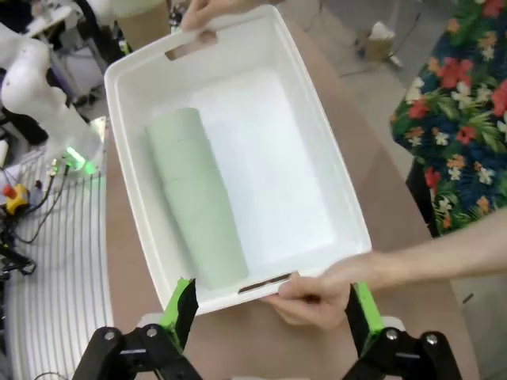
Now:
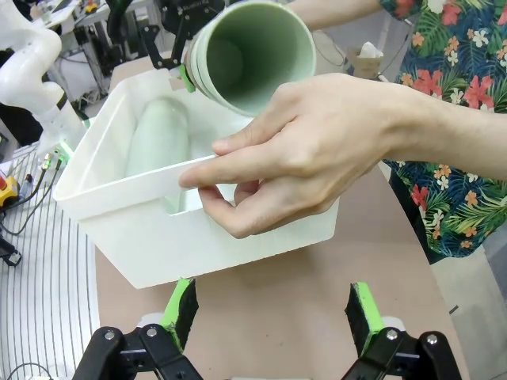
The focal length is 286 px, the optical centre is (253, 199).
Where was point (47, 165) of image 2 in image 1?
[55, 171]
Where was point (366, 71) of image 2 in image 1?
[377, 52]
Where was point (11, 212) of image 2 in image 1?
[23, 220]
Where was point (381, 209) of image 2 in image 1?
[398, 211]
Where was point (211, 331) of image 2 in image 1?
[226, 343]
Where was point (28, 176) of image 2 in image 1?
[38, 182]
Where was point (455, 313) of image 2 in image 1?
[469, 301]
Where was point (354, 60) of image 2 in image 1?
[365, 42]
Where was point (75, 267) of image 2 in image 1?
[89, 274]
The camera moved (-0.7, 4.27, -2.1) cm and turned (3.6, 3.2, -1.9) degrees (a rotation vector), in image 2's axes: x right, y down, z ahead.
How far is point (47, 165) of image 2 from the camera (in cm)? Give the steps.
Match in image 1: (55, 171)
Lens distortion: too large to triangulate
Depth ≈ 71.2 cm
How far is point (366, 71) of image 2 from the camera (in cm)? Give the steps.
Match in image 1: (377, 52)
Lens distortion: too large to triangulate
Depth ≈ 216.9 cm
